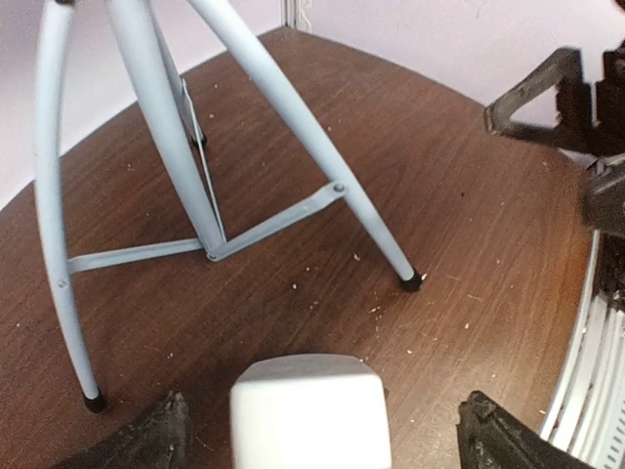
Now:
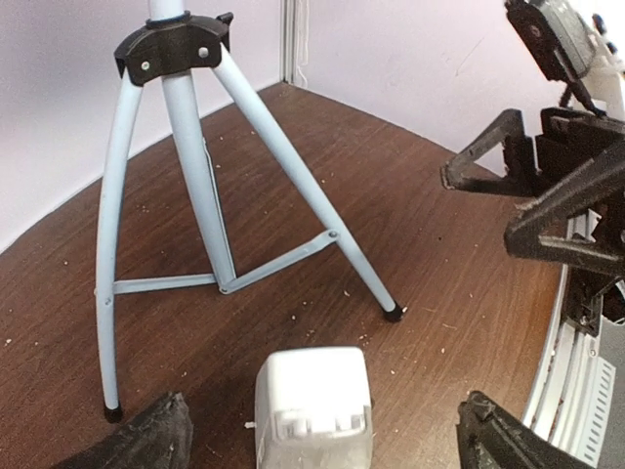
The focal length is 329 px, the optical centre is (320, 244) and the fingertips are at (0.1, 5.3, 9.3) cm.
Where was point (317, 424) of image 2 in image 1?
out of view
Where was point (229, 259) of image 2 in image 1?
[218, 221]
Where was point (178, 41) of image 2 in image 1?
out of view
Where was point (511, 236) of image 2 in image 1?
[593, 200]
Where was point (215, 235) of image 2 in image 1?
[195, 196]
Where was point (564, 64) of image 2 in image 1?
out of view
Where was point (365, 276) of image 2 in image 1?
[378, 237]
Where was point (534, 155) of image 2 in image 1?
[592, 104]
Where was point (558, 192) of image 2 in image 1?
out of view
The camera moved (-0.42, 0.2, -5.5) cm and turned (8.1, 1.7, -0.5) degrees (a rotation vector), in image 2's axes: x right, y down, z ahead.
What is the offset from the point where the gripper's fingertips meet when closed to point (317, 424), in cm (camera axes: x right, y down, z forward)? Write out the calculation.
In image 1: out of view, so can't triangulate
Depth by eye ≈ 10.6 cm
Right of the camera ≈ -0.1 cm
Down from the camera ≈ 6.5 cm
From the fingertips = (right, down, depth) - fingertips = (-0.1, 6.5, 10.6) - (0.1, 5.3, 9.3) = (-0.2, 1.2, 1.3) cm
If I closed now, would that point be between the fingertips? maybe
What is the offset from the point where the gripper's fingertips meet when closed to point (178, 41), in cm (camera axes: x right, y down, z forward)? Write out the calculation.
In image 1: out of view, so can't triangulate
Depth by eye ≈ 13.5 cm
Right of the camera ≈ -7.3 cm
Down from the camera ≈ -10.3 cm
From the fingertips = (right, down, depth) - fingertips = (-7.3, -10.3, 13.5) - (0.1, 5.3, 9.3) = (-7.4, -15.6, 4.2) cm
If I closed now, would that point be between the fingertips? no
